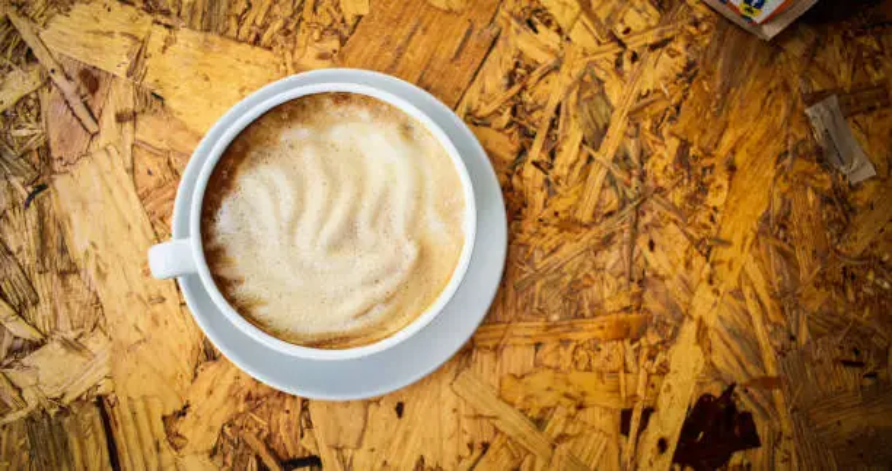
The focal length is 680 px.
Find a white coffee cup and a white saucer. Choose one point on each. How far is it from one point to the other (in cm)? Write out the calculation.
White coffee cup: pixel (193, 247), depth ≈ 27.1 cm
White saucer: pixel (416, 346), depth ≈ 31.0 cm
Gap across the image ≈ 9.8 cm
Depth gap = 31.0 - 27.1 = 3.9 cm
Straight-line distance = √(gap across the image² + depth gap²) = √(9.8² + 3.9²) = 10.5 cm
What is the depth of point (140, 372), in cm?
33.1
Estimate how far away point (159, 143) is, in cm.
33.5
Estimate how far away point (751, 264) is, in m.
0.342
